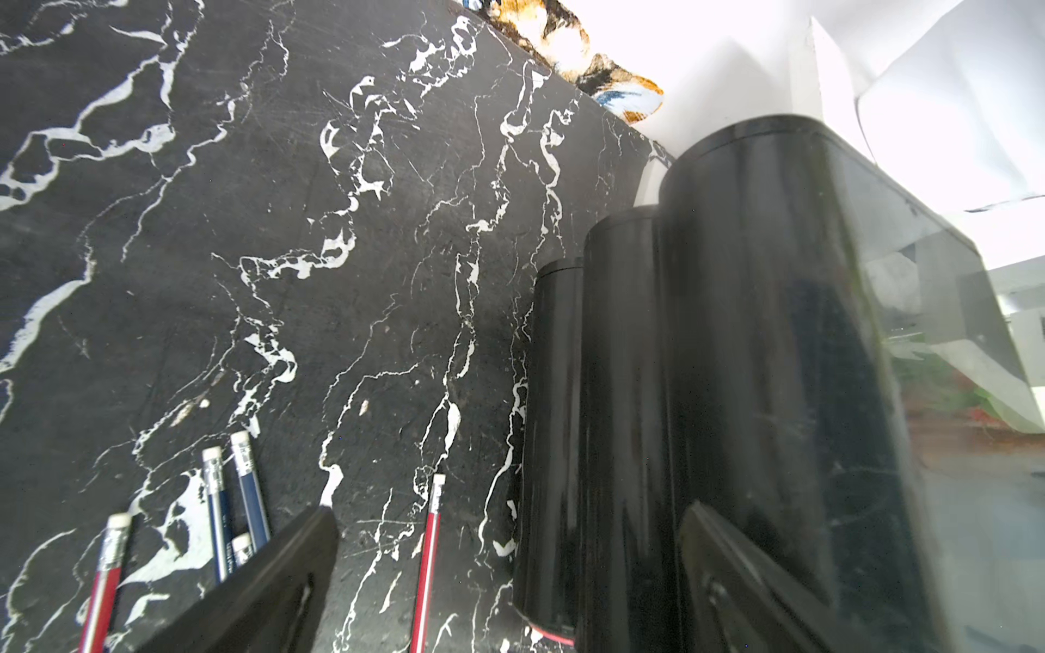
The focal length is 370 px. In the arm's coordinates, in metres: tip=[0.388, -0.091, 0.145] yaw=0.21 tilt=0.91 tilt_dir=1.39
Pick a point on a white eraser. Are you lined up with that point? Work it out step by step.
White eraser: at (117, 520)
Where the gripper would land if it went straight down: (406, 492)
Offset right in the picture: about -0.120 m
Offset up in the picture: about -0.006 m
Picture right, in the arm's axes = (cos(yaw), sin(yaw)) = (cos(0.21), sin(0.21)) = (0.978, 0.208)
Picture up, in the arm's axes = (-sin(yaw), cos(yaw)) = (-0.208, 0.978)
Move = offset right * picture right + offset up * picture up = -0.120 * (0.978, 0.208) + (-0.006) * (-0.208, 0.978) = (-0.116, -0.031) m
Goal = tip + move = (0.388, -0.091) + (-0.116, -0.031) = (0.272, -0.122) m
Length of the move = sqrt((-0.116)^2 + (-0.031)^2) = 0.120 m
Lined up (within 0.02 m)? 0.120 >= 0.02, so no
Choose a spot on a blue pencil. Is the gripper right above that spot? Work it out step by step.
Blue pencil: at (241, 438)
Where the gripper would land if it went straight down: (406, 492)
Offset right in the picture: about -0.084 m
Offset up in the picture: about 0.025 m
Picture right, in the arm's axes = (cos(yaw), sin(yaw)) = (cos(0.21), sin(0.21)) = (0.978, 0.208)
Picture up, in the arm's axes = (-sin(yaw), cos(yaw)) = (-0.208, 0.978)
Move = offset right * picture right + offset up * picture up = -0.084 * (0.978, 0.208) + 0.025 * (-0.208, 0.978) = (-0.087, 0.007) m
Goal = tip + move = (0.388, -0.091) + (-0.087, 0.007) = (0.301, -0.084) m
Length of the move = sqrt((-0.087)^2 + 0.007^2) = 0.087 m
Lined up (within 0.02 m)? 0.087 >= 0.02, so no
